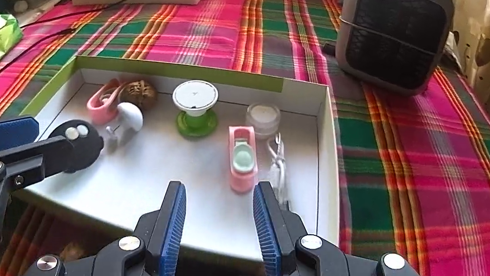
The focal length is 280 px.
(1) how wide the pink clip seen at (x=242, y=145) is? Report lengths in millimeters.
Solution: 18 mm
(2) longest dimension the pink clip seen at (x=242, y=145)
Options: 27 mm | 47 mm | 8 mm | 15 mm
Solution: 47 mm
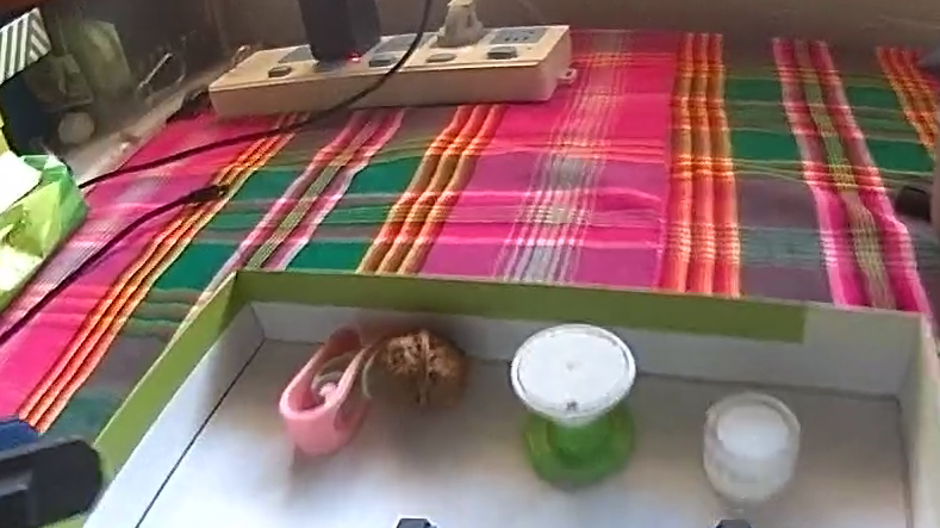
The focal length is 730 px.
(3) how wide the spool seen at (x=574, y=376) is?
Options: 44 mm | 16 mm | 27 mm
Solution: 27 mm
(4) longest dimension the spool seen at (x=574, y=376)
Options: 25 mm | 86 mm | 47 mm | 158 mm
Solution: 47 mm
